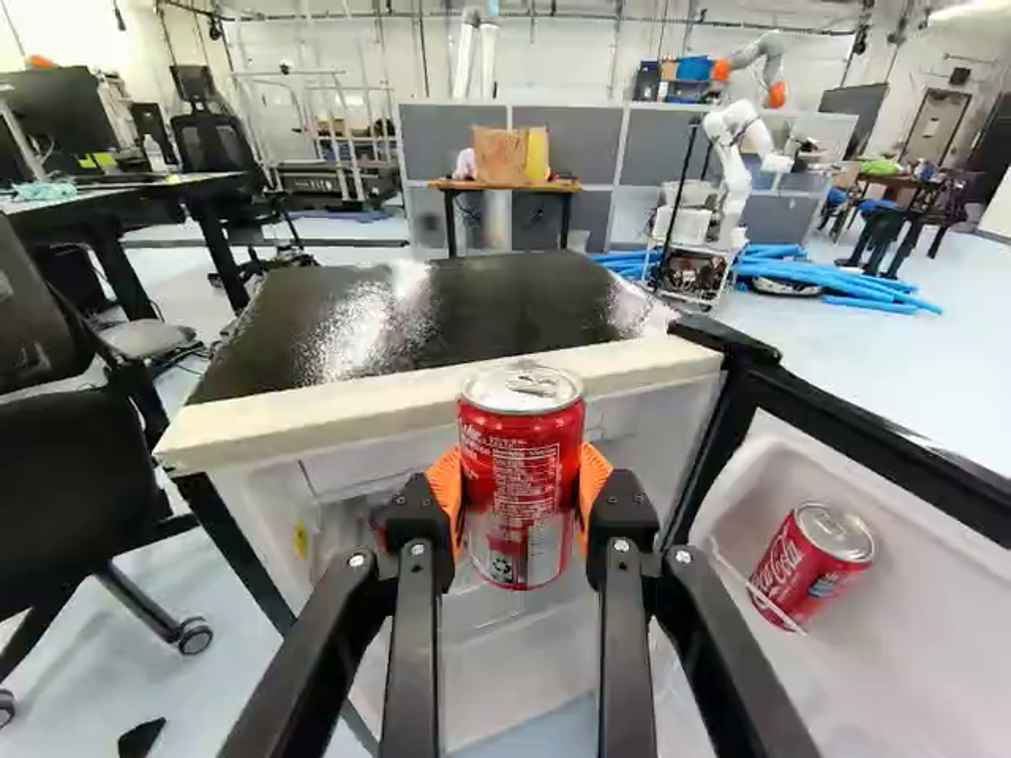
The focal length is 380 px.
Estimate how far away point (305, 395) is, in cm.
27.2
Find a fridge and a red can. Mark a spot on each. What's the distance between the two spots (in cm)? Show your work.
Fridge: at (918, 687), depth ~ 24.1 cm
Red can: at (522, 411), depth ~ 14.4 cm
Gap in the image plane ~ 33.1 cm
Depth gap = 24.1 - 14.4 = 9.7 cm
Total distance = sqrt(gap in the image plane**2 + depth gap**2) = sqrt(33.1**2 + 9.7**2) = 34.5 cm
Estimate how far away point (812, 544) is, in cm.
26.6
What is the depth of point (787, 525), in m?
0.289
